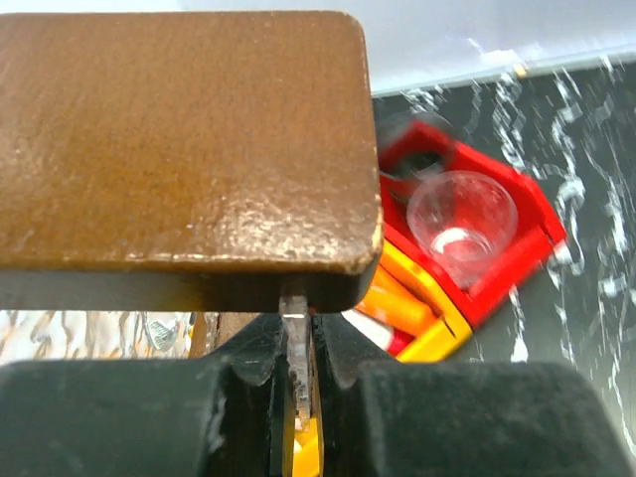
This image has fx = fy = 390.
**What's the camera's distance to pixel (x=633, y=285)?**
About 13.1 inches

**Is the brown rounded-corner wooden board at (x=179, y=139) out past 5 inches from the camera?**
No

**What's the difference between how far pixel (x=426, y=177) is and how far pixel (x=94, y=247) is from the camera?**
About 11.3 inches

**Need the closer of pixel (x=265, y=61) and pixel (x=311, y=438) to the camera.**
Pixel (x=265, y=61)

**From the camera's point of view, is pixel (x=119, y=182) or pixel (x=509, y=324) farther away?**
Pixel (x=509, y=324)

